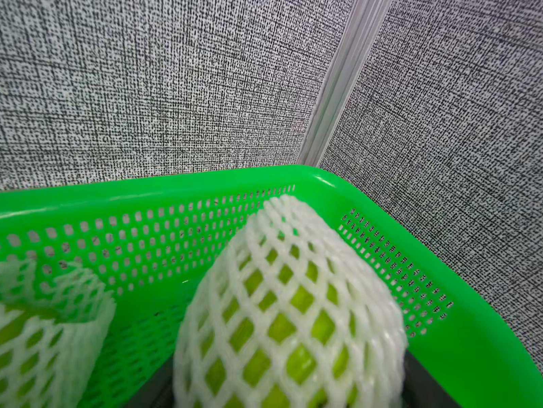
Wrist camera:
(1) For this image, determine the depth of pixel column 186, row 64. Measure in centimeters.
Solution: ~28.3 cm
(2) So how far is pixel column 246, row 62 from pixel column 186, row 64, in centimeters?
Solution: ~7.9 cm
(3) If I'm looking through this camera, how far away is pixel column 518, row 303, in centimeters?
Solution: ~26.1 cm
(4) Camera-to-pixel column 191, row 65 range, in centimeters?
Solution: ~28.6 cm
